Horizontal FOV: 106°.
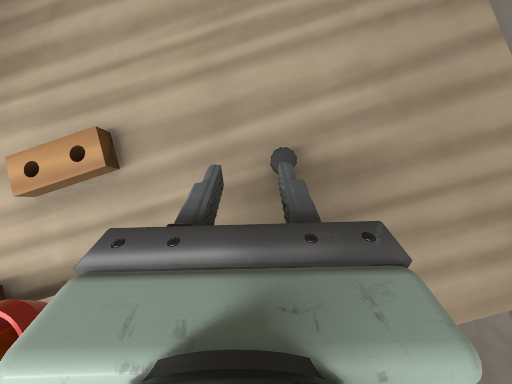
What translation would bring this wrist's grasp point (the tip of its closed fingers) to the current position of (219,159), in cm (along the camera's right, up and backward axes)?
(-4.0, 2.5, -7.6)

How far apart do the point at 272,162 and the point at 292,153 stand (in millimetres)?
23

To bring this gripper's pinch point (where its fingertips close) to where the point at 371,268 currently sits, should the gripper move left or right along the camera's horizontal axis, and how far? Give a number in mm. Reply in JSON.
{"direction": "right", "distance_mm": 40}

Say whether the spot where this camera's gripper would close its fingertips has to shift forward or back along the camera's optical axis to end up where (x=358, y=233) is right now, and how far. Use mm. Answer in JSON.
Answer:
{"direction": "back", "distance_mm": 91}

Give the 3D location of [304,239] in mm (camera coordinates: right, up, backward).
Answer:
(18, -17, -71)

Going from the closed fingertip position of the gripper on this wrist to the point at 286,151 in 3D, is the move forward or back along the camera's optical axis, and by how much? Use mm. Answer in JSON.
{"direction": "forward", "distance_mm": 39}

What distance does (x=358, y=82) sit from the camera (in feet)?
0.765

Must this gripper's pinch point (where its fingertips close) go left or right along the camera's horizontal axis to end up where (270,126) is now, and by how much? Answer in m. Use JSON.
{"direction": "right", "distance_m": 0.022}

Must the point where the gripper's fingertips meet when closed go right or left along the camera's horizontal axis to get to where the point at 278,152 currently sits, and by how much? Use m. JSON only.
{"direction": "right", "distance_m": 0.028}

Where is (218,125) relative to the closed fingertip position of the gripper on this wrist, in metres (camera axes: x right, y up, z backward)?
(-0.042, 0.068, -0.079)

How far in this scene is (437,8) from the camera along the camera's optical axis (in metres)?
0.232

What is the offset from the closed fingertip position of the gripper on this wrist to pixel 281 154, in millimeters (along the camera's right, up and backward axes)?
(31, 24, -40)

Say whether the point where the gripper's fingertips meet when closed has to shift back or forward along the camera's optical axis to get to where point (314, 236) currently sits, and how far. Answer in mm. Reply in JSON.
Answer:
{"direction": "back", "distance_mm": 92}

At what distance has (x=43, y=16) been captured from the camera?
26.6 cm

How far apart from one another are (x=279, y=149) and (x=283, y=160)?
12 millimetres

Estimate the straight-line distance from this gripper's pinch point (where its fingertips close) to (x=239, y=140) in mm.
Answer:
91

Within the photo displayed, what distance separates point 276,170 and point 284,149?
2.3 centimetres

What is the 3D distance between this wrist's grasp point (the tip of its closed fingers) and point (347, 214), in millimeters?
134

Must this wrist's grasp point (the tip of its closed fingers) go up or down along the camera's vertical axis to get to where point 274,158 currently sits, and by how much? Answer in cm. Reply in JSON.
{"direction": "up", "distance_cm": 2.0}

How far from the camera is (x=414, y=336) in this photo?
0.044m
